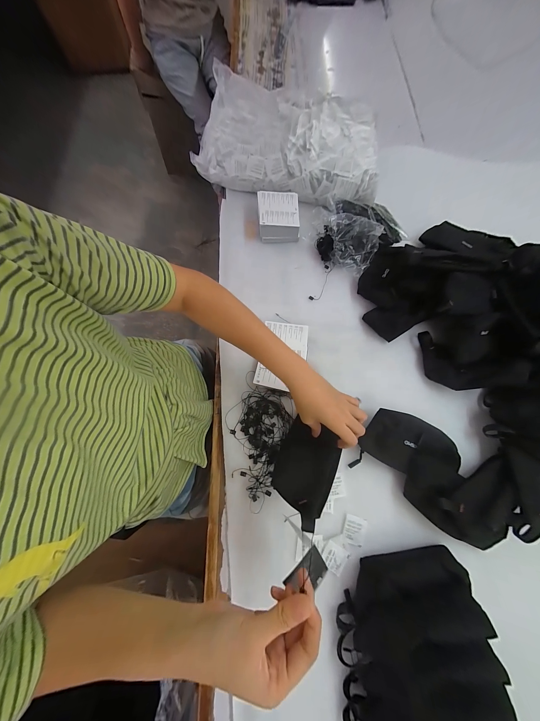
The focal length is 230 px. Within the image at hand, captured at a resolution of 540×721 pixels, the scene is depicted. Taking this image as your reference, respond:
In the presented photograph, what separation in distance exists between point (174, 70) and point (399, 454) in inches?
65.56

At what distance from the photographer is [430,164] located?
2.345ft

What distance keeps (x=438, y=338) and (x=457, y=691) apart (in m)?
0.518

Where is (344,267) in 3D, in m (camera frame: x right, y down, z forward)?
(0.171, -0.213, 0.538)

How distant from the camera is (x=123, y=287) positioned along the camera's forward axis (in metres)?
0.248

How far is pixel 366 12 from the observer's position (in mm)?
911

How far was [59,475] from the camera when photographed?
0.209 metres

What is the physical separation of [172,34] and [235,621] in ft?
5.655

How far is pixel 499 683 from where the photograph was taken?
305 mm

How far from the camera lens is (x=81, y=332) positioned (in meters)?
0.230

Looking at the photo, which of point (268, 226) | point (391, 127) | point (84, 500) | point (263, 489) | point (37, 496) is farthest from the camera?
point (391, 127)

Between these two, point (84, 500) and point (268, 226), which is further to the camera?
point (268, 226)

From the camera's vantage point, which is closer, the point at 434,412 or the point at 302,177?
the point at 434,412

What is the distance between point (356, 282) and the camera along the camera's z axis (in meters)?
0.536

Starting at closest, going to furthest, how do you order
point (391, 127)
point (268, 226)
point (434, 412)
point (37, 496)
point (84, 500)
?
point (37, 496) < point (84, 500) < point (434, 412) < point (268, 226) < point (391, 127)

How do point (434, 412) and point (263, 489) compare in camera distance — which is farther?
point (434, 412)

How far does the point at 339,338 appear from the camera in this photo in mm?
502

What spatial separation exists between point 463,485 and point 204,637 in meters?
0.445

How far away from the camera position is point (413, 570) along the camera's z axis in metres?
0.364

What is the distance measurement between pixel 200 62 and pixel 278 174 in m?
0.989

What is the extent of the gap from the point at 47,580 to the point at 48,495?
78 millimetres

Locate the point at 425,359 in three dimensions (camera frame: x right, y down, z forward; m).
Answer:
(0.333, -0.001, 0.498)

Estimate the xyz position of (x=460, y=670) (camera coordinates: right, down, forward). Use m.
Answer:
(0.244, 0.398, 0.299)
